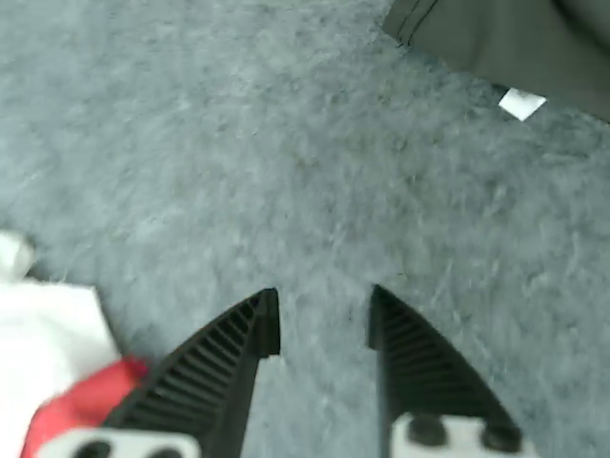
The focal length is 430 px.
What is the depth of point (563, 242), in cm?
21.8
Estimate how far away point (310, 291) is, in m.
0.234
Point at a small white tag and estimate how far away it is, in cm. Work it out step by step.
Position in the image: (521, 102)
Edge pixels: (507, 92), (535, 111)
Apparent span = √((535 - 507)² + (111 - 92)²) = 34 px
Actual span ≈ 1.7 cm
Depth = focal length · actual span / apparent span = 430 · 1.7 / 34 = 21.5 cm
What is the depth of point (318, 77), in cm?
23.7
